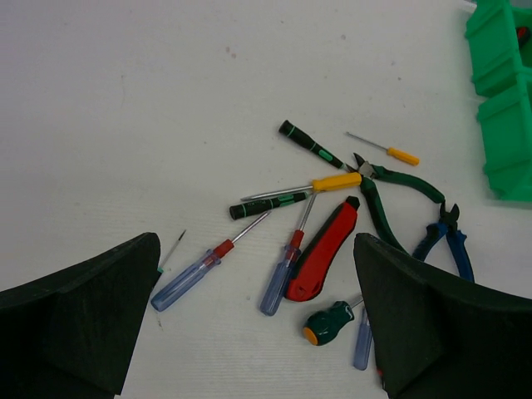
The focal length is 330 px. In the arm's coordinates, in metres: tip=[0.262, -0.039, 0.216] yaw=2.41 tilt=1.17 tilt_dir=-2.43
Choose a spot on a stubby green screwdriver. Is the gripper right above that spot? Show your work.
Stubby green screwdriver: at (328, 319)
Spot straight below the gripper: (207, 269)
Error right in the picture ~ 0.134 m
Error up in the picture ~ -0.053 m
Picture right, in the arm's axes = (cos(yaw), sin(yaw)) = (cos(2.41), sin(2.41)) = (-0.744, 0.668)
Picture up, in the arm's axes = (-sin(yaw), cos(yaw)) = (-0.668, -0.744)
Move = error right * picture right + error up * picture up = 0.134 * (-0.744, 0.668) + (-0.053) * (-0.668, -0.744) = (-0.064, 0.129) m
Goal = tip + move = (0.262, -0.039) + (-0.064, 0.129) = (0.198, 0.090) m
Distance to move = sqrt((-0.064)**2 + 0.129**2) = 0.144 m
Lined up (within 0.02 m)? 0.144 >= 0.02, so no
